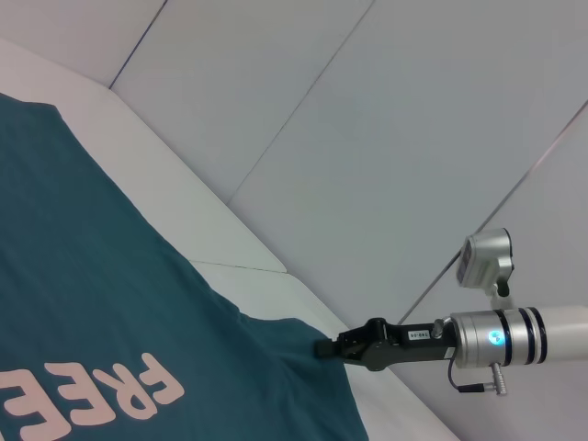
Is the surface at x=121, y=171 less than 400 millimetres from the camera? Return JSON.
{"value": false}
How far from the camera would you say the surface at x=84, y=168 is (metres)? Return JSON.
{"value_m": 0.688}
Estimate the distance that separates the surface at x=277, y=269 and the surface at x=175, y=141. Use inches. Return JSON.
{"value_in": 14.0}
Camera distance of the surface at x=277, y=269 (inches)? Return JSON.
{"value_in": 35.4}
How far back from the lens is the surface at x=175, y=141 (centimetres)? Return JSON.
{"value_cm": 107.7}
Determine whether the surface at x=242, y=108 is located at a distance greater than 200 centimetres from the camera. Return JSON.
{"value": false}
